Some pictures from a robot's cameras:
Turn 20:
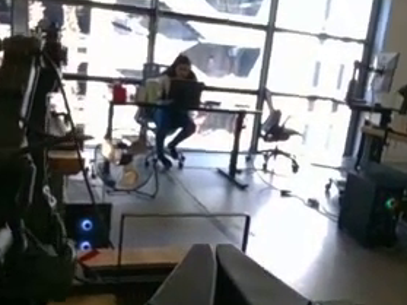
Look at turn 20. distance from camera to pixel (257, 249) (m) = 3.38
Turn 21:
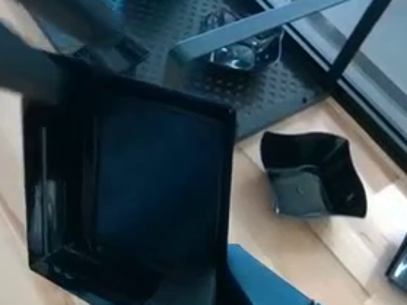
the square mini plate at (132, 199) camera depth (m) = 0.12
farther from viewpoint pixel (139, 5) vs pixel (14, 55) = pixel (139, 5)
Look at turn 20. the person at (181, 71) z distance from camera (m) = 4.64
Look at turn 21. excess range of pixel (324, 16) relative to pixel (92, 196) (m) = 1.92
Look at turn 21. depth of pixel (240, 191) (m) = 0.44
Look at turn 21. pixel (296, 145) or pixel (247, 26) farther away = pixel (296, 145)
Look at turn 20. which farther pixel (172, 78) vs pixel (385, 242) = pixel (172, 78)
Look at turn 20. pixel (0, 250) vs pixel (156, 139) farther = pixel (156, 139)
